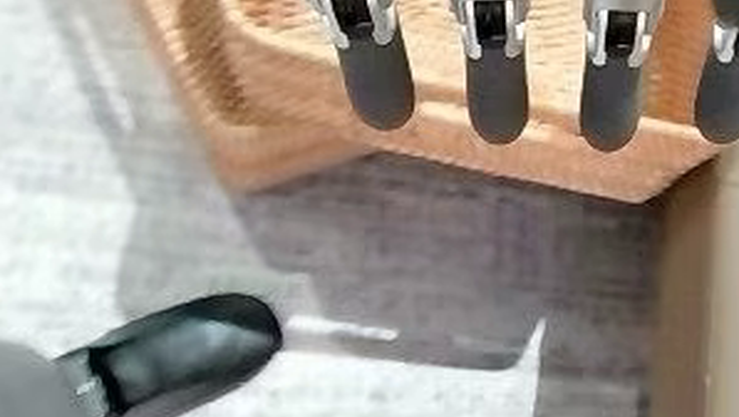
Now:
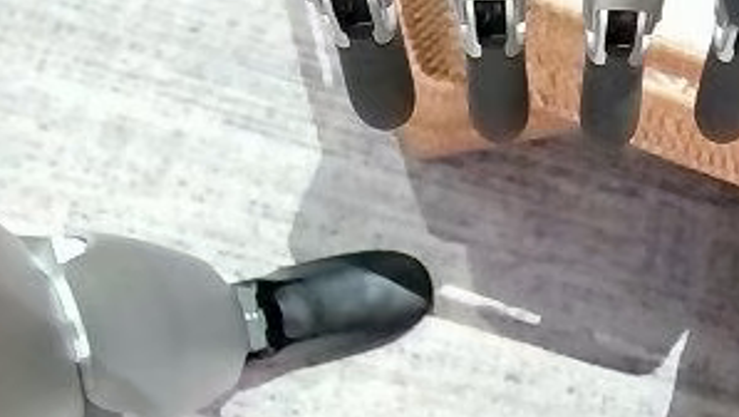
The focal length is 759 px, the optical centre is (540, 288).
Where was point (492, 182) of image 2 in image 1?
[325, 205]
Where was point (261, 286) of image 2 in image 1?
[92, 353]
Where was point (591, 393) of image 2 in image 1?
[458, 396]
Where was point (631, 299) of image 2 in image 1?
[484, 298]
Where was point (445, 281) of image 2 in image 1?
[291, 313]
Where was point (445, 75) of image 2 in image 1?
[242, 118]
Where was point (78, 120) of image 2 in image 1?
out of view
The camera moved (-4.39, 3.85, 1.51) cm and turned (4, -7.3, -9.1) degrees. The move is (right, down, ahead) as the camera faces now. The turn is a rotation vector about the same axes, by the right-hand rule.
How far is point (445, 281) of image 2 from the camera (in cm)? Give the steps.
Match in image 1: (291, 313)
Lens distortion: small
With the camera's turn undone = (291, 313) rotated by (-4, 7.3, 9.1) degrees = (389, 333)
Disparity in x = 389 − 445 = -56 px
Pixels from centre = 389 − 540 = -151 px
Depth = (focal length × move right − pixels from centre × move ahead) / disparity = (759 × (-4.39) − (-151) × 1.51) / (-56) = (-3332.01 − (-228.01)) / (-56) = -3104 / (-56) = 55.4 cm
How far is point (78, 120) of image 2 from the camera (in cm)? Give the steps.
Match in image 1: out of view, so can't triangulate
Depth by eye ≈ 52.8 cm
